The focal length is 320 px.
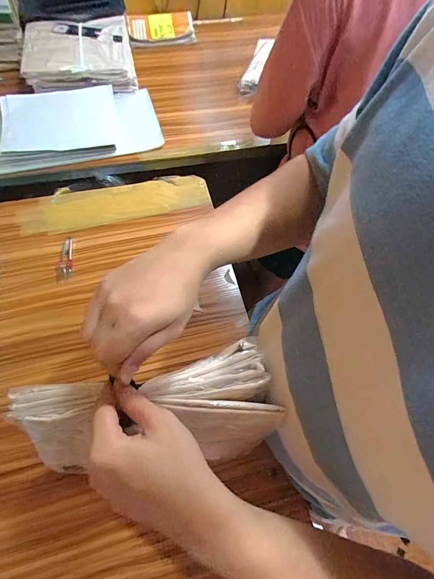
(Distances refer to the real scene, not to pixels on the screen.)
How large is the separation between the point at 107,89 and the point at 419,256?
0.889m

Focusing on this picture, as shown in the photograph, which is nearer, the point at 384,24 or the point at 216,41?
the point at 384,24

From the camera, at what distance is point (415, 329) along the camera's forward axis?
0.183 metres

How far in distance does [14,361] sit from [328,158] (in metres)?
0.552

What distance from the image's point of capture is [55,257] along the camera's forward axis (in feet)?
2.041

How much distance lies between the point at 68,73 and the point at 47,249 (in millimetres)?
461

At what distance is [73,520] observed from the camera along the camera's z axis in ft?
1.422

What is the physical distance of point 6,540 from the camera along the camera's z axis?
0.419 m

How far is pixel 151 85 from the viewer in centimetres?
87.2

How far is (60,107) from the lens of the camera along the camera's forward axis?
81.2 centimetres

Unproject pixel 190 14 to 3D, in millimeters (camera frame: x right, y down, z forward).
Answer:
(-84, -872, 1027)

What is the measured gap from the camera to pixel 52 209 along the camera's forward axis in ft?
2.196

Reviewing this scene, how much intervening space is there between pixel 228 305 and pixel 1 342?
39.4cm

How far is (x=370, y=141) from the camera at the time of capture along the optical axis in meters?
0.231

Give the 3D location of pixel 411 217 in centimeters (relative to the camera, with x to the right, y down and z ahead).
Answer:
(11.4, -4.2, 19.0)

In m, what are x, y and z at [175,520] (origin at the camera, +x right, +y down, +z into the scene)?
(-0.032, 0.175, 0.242)

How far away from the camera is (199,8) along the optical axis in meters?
1.033

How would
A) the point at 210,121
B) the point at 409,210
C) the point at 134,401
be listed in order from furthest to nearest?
the point at 210,121 > the point at 134,401 > the point at 409,210

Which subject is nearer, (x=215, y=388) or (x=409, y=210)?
(x=409, y=210)

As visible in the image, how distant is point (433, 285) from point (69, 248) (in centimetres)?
61.6

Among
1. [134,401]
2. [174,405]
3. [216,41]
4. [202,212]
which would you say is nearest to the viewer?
[134,401]

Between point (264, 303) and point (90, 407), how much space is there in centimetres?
33.8

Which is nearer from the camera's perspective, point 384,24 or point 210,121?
point 384,24
